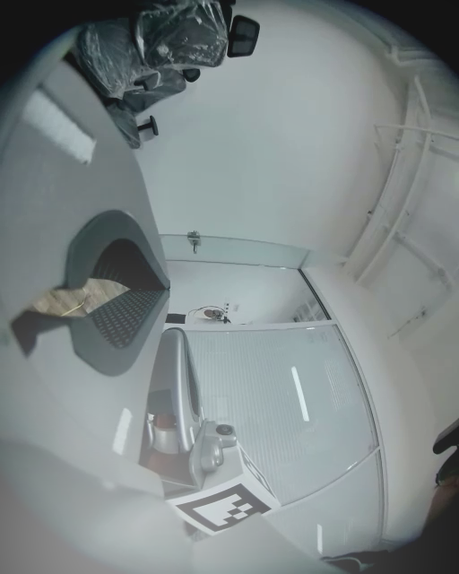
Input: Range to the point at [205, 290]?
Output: It's 1223 mm away.
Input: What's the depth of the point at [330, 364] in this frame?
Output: 797 mm.
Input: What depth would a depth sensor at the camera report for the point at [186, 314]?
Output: Roughly 1017 mm from the viewpoint.
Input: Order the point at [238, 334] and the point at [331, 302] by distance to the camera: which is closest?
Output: the point at [238, 334]
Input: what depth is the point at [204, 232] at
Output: Somewhere near 1535 mm.
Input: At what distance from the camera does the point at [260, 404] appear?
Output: About 613 mm.
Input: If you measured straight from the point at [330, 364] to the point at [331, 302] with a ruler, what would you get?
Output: Close to 696 mm.
